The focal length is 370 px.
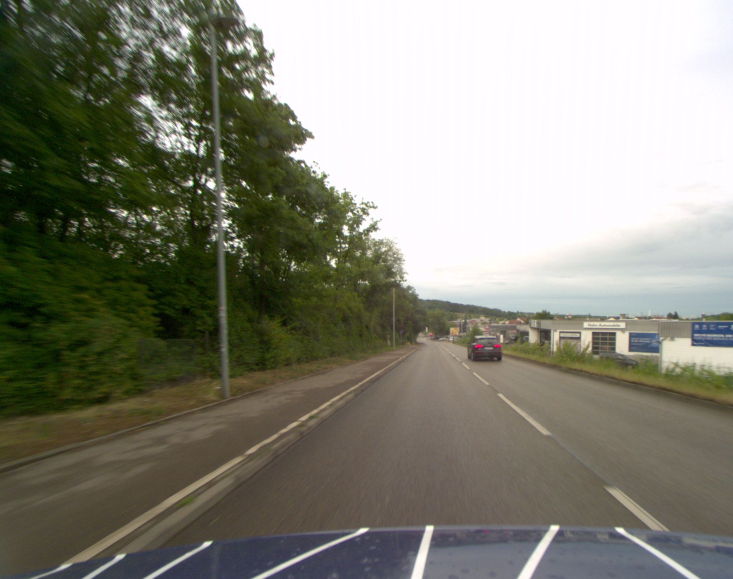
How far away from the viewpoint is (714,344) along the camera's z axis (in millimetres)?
24856

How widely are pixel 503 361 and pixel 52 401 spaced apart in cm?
1925

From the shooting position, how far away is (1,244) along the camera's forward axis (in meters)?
8.07

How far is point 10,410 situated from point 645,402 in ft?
39.9

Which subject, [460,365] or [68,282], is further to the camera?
[460,365]

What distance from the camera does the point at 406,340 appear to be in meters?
72.1

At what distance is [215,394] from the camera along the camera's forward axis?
921cm

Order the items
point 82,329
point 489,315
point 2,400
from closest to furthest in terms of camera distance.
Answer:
point 2,400
point 82,329
point 489,315

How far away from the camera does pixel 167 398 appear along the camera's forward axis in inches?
362

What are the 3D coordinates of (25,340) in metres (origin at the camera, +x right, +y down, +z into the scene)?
(-5.37, 0.89, 7.00)

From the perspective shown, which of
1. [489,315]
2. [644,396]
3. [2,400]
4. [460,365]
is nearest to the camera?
[2,400]

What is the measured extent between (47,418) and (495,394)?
928cm

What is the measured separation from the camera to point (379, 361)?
24.4 metres

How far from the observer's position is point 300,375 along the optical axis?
14181mm

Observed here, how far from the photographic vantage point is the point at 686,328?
26.3 metres

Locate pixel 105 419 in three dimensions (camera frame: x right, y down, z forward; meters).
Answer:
(-4.50, 2.35, 7.20)

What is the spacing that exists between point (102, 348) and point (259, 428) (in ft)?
11.5

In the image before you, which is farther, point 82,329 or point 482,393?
point 482,393

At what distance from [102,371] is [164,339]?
469cm

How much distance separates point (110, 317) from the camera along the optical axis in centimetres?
886

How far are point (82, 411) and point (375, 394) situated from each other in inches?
249

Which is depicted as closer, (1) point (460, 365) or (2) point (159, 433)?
(2) point (159, 433)

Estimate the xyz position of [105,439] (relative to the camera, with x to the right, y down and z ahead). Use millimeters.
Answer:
(-3733, 2232, 5931)
